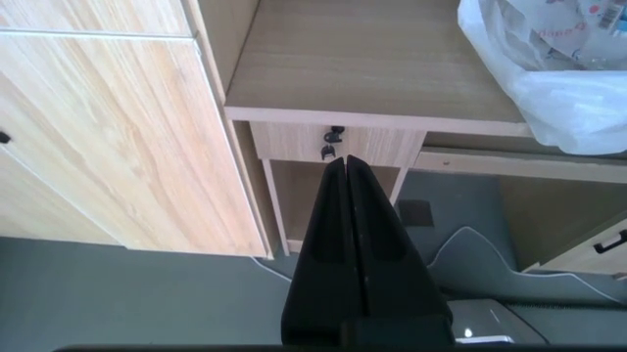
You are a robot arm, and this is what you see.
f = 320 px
- depth to pixel <205, 334>: 0.895m.
- the open shelf @ <298, 195> depth estimate: 1.013m.
- pixel <168, 123> depth estimate: 0.486m.
